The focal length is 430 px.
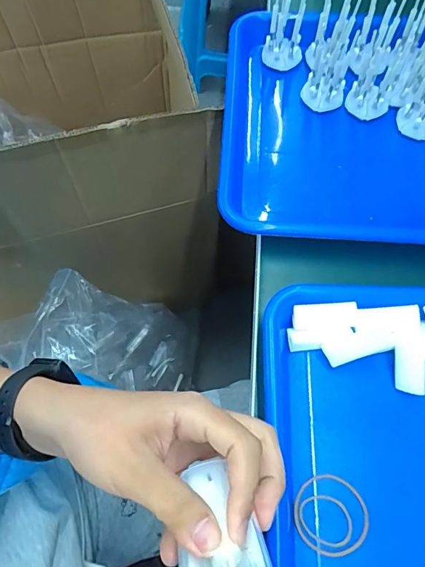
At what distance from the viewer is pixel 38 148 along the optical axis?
0.46m

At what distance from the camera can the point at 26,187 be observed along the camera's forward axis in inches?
20.33

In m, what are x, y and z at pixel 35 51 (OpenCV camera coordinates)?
(-0.305, -0.401, 0.738)

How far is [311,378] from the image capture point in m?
0.33

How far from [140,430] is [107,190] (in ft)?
1.31

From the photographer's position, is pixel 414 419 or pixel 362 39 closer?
pixel 414 419

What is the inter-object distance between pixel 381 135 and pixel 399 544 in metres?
0.33

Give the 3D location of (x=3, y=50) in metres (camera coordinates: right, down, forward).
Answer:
(-0.351, -0.392, 0.718)

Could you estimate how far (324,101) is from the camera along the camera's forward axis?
0.41 metres

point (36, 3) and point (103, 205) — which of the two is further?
point (36, 3)

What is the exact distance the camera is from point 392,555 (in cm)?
29.0

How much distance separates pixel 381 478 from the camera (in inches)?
12.19

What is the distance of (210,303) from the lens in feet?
3.24

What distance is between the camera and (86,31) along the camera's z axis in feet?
2.39

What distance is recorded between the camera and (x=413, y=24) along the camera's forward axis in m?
0.40

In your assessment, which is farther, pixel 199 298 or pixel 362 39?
pixel 199 298

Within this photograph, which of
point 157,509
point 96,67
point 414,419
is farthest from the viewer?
point 96,67

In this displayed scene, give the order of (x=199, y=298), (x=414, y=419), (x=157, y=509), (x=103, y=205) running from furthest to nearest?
1. (x=199, y=298)
2. (x=103, y=205)
3. (x=414, y=419)
4. (x=157, y=509)

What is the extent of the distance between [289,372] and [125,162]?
331 mm

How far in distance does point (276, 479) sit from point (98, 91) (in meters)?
0.85

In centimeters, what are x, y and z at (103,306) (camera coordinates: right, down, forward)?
(-19.5, 4.0, 77.3)

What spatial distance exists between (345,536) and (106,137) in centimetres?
42.9

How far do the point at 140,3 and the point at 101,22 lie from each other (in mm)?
74
